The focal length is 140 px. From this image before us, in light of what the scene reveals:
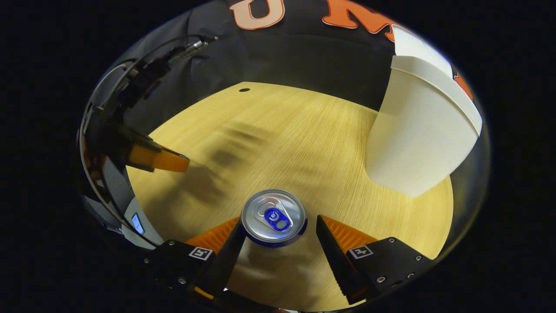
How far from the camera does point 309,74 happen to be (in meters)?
0.452

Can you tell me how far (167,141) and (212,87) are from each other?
1.579ft

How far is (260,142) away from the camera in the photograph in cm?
31.2

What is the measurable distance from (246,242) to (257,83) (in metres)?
0.729

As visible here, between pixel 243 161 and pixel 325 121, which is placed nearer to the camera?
pixel 243 161

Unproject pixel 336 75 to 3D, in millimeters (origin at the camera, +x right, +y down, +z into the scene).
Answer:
(212, -355, 391)

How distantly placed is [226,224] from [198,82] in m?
0.836

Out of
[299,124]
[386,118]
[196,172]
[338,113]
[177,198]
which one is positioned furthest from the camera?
[338,113]

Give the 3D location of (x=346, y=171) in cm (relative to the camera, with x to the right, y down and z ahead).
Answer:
(13.4, 2.4, 25.4)

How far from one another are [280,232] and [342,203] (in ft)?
0.495

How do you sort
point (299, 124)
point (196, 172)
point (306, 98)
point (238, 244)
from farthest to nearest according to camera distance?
point (306, 98) > point (299, 124) > point (196, 172) > point (238, 244)

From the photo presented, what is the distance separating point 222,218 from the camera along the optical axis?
19.6cm

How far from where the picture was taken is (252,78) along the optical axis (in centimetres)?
60.7

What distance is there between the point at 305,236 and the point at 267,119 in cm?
33.3

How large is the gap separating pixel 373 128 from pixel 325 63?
330 millimetres

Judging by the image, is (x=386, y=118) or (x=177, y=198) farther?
(x=177, y=198)

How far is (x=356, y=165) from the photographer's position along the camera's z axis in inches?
10.36

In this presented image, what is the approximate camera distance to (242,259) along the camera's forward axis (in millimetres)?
151

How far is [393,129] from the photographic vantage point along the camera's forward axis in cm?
15.4

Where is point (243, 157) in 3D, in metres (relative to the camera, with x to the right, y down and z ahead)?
(-0.075, -0.008, 0.283)

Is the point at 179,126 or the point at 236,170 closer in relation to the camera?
the point at 236,170

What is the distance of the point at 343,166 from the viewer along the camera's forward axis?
0.262 m

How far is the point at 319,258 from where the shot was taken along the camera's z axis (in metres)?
0.150
